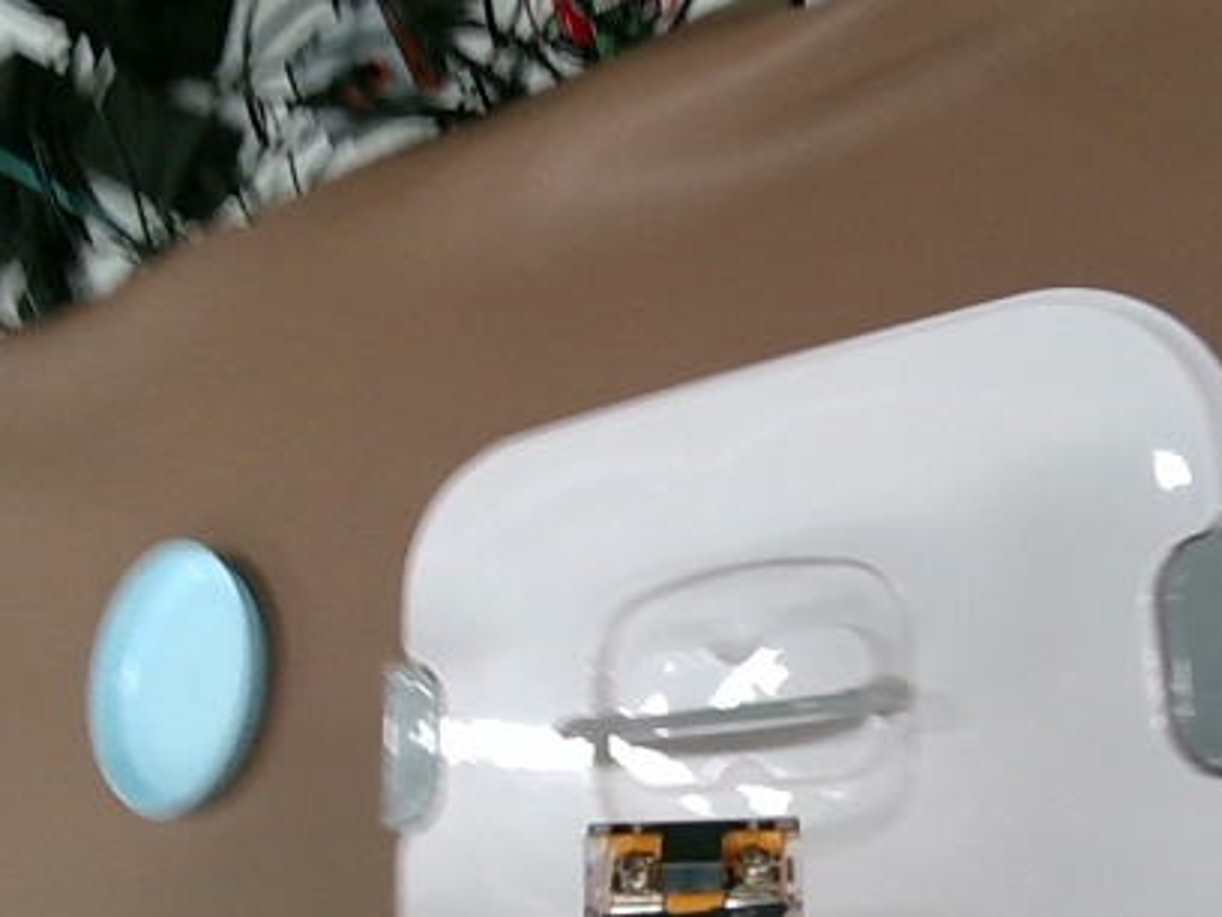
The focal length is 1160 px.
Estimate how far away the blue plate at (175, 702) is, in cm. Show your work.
Real size ≈ 18.6 cm
Edges: (176, 540), (176, 813)
Apparent size = 813 - 540 = 273 px
Distance from the camera = focal length × real size / apparent size = 1160 × 18.6 / 273 = 79.0 cm
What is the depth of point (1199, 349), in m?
0.32
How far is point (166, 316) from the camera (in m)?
0.88
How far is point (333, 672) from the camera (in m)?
0.71
